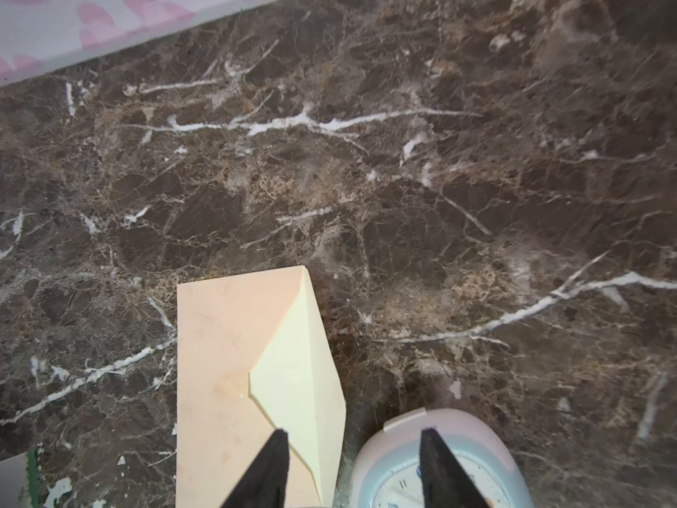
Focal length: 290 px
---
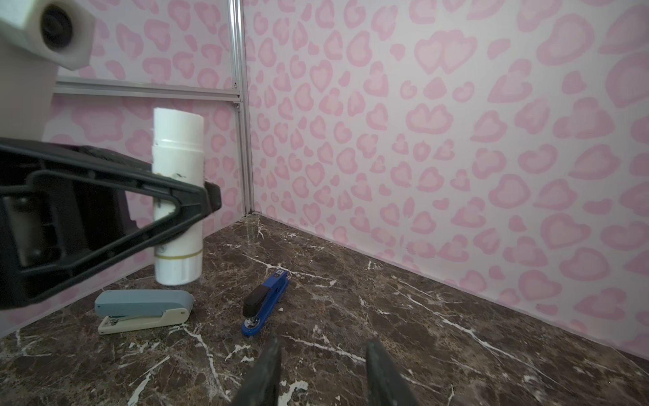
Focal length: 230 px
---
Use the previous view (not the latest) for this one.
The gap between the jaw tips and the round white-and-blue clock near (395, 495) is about 10.7 cm.
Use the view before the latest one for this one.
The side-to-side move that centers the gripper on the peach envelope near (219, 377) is 10.3 cm to the left.
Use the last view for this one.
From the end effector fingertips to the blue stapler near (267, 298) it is 41.4 cm.
